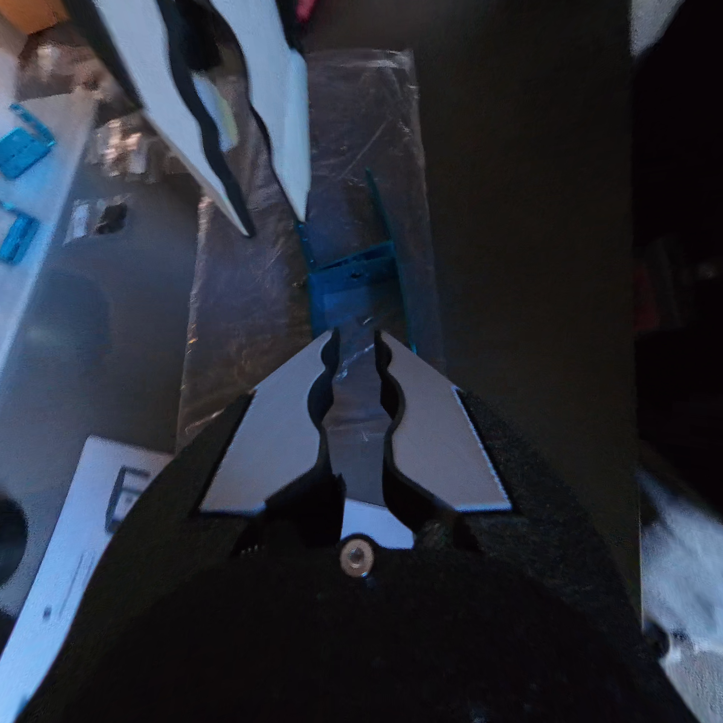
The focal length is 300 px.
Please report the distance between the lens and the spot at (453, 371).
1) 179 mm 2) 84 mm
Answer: 1
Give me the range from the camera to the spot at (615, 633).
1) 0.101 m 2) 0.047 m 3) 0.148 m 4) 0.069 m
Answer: 2
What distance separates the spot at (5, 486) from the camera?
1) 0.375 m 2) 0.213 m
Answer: 2
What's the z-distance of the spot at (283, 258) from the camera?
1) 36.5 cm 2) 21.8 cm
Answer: 2
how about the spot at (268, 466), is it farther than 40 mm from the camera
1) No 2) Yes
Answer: 2
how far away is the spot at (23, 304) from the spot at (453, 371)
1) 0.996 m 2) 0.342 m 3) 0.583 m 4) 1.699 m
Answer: 2
